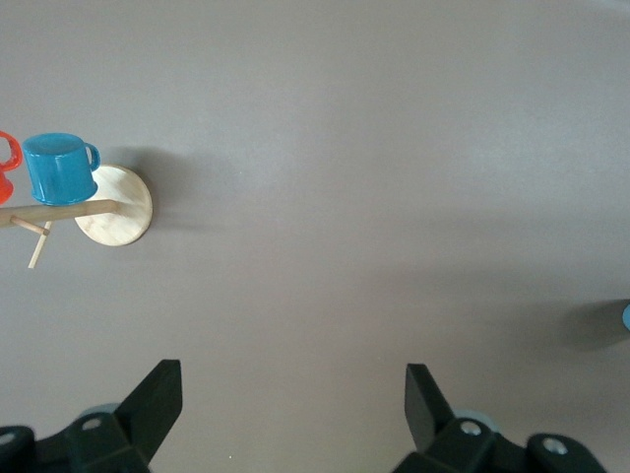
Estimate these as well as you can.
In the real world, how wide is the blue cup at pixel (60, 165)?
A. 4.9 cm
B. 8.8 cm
B

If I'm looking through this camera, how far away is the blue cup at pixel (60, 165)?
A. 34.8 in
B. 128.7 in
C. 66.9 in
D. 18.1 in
D

